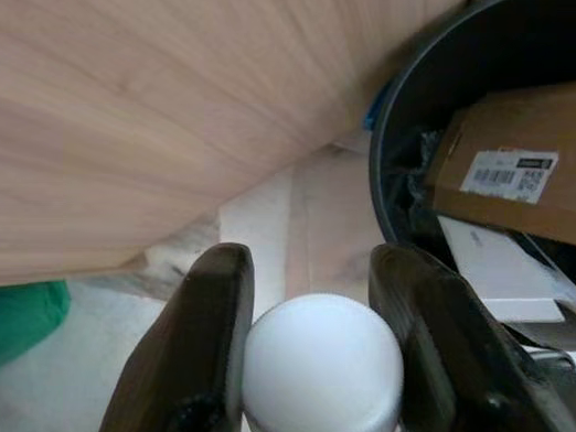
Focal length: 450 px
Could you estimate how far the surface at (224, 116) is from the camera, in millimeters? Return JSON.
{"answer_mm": 394}
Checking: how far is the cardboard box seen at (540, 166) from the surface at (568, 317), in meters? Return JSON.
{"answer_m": 0.146}
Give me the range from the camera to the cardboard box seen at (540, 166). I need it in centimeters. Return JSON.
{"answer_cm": 39.2}
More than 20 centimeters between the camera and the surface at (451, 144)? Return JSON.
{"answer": true}
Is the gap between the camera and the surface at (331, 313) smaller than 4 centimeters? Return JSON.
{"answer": false}
